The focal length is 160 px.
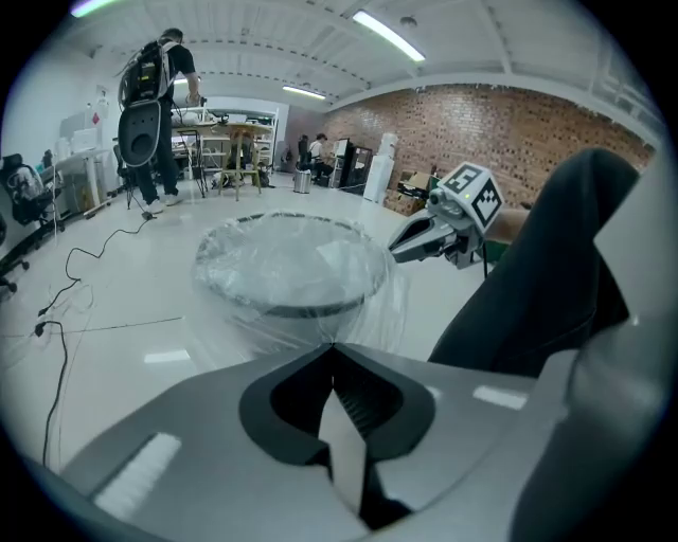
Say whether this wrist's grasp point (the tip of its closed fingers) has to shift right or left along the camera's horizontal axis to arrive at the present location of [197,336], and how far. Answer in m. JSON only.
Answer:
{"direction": "left", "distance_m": 0.330}

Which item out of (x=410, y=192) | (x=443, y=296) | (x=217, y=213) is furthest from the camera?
(x=410, y=192)

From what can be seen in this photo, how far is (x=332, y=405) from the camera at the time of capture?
24.5 cm

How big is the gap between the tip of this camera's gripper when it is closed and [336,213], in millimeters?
1501

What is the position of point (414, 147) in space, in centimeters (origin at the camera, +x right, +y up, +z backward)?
(141.8, 213.1, -222.4)

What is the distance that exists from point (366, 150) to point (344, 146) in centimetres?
58.1

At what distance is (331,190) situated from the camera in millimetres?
3124

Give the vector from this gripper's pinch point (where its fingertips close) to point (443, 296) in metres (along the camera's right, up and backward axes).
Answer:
(0.502, -0.076, -0.544)

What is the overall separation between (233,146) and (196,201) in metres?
2.434

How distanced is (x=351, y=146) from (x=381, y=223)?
293.0 centimetres

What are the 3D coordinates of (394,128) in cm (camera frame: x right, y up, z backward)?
(119.2, 275.7, -241.8)

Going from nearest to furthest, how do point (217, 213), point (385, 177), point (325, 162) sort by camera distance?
point (217, 213) → point (385, 177) → point (325, 162)

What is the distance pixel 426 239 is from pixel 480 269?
4.602 ft

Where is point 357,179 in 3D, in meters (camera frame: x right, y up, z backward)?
(0.526, 1.983, -3.234)

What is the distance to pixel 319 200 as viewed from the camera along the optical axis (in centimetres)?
190.2

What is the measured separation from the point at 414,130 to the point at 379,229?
2.475 metres

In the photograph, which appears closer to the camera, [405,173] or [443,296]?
[443,296]

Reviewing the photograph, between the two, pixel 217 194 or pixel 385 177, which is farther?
pixel 385 177

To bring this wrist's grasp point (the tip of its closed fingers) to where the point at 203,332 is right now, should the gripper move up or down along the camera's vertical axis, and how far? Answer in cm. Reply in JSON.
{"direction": "down", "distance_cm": 10.0}

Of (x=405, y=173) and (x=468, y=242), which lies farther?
(x=405, y=173)

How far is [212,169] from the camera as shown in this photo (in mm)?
3128

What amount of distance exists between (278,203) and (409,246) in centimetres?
149.1

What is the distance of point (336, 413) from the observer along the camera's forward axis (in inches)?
9.21

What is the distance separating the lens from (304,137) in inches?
114.73

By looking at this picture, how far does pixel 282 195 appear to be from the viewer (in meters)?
1.804

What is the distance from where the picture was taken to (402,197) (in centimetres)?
227.1

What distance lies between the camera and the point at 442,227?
8.12 inches
